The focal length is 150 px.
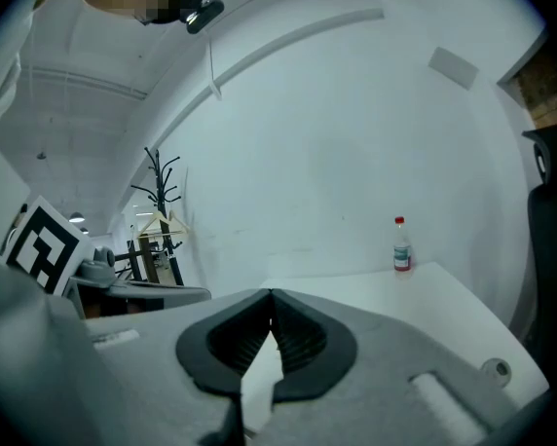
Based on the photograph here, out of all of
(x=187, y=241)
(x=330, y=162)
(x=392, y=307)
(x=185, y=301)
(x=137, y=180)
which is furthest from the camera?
(x=137, y=180)

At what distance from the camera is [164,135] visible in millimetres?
1174

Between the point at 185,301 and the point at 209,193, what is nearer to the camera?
the point at 185,301

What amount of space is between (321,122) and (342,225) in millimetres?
494

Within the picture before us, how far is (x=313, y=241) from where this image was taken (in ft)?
2.27

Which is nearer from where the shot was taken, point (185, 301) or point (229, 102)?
point (185, 301)

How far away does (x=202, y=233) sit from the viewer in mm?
1046

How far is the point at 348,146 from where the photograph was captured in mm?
569

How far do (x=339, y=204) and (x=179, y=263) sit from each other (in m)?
1.50

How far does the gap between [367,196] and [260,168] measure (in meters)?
0.55

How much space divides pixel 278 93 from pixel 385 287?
41.66 inches

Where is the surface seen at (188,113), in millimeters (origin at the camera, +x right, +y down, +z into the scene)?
(-829, -1007, 1009)

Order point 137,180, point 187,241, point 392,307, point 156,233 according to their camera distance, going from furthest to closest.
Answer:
1. point 137,180
2. point 187,241
3. point 156,233
4. point 392,307

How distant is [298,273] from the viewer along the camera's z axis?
29.17 inches

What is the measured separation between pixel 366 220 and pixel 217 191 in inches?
34.71

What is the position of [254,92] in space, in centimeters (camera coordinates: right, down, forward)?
(-14.2, -81.6, 72.0)

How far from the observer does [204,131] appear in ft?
3.07

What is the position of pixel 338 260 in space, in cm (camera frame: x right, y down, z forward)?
(27.6, 17.4, 65.0)

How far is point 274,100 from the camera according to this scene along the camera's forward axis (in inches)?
26.69

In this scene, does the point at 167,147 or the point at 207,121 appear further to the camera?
the point at 167,147

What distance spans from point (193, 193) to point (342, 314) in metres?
1.24

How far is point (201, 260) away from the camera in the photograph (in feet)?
3.60

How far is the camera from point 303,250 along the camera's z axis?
0.72m
